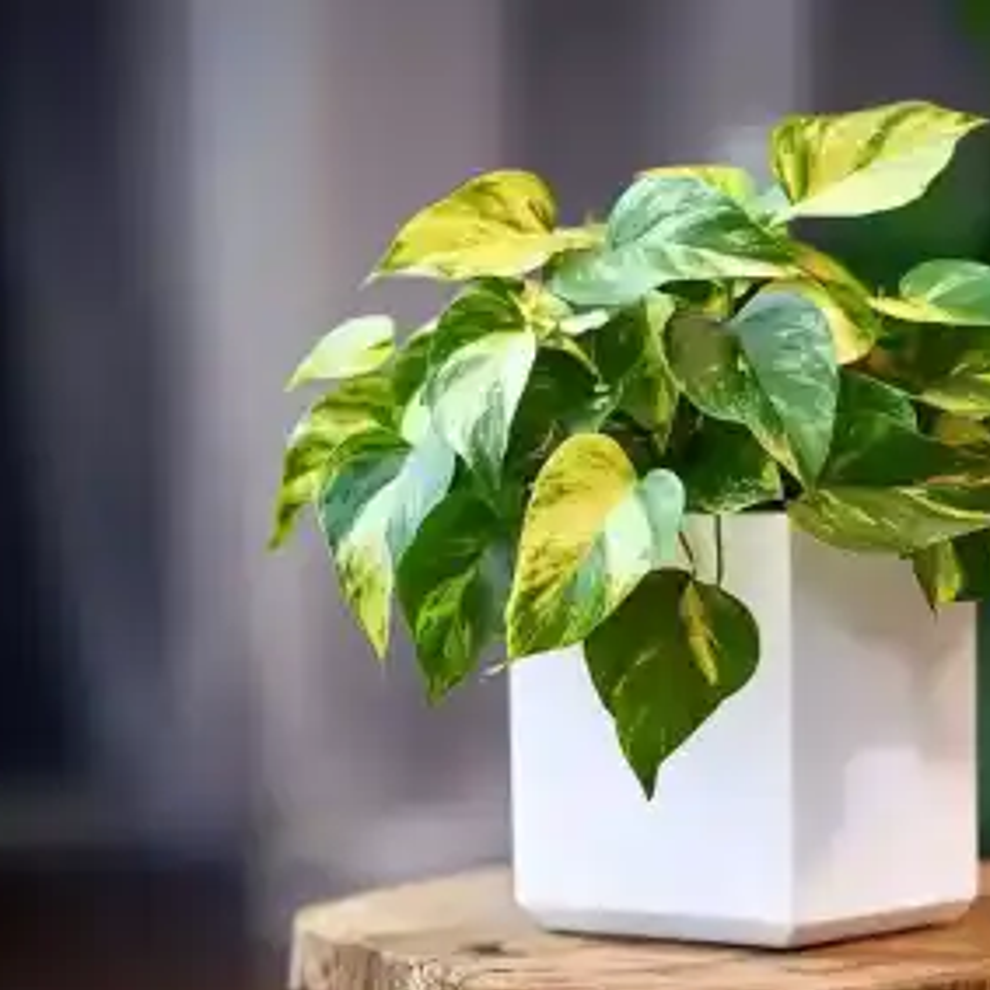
The physical width of the white pot comes out to 139 mm.
The camera is separated from the pothos plant @ 792,425 by 1067 mm.
The 3D distance between the white pot @ 767,767 and the pothos plant @ 792,425 comes to 121 mm.
